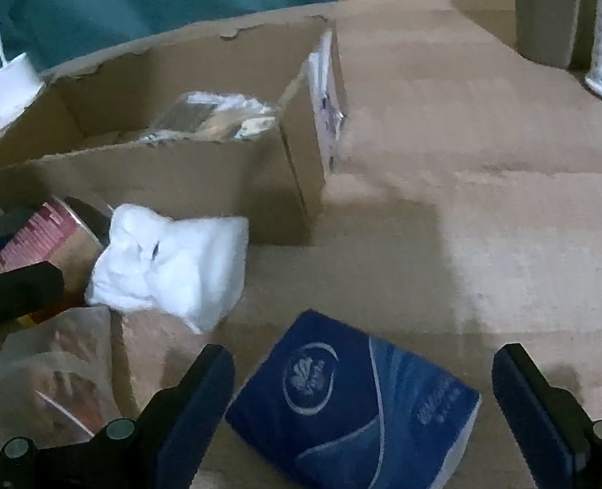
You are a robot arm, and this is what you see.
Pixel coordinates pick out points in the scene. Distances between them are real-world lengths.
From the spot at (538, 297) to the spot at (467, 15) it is 13.2 inches.
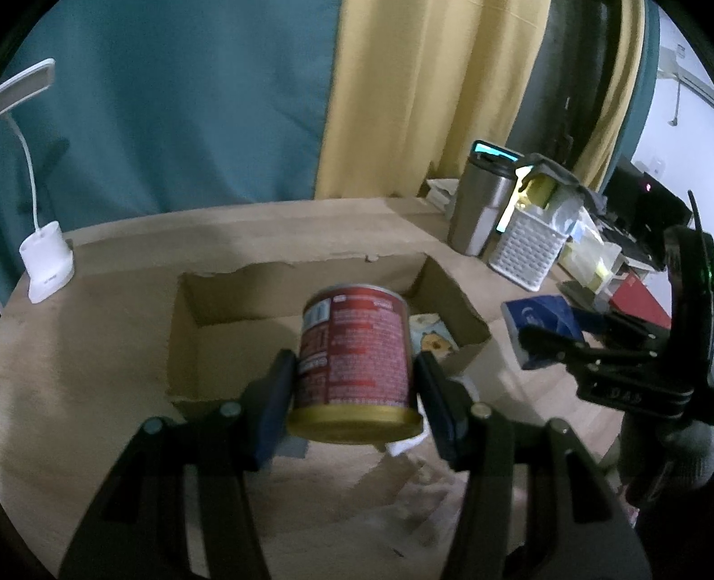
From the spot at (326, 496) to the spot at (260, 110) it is 19.1 inches.
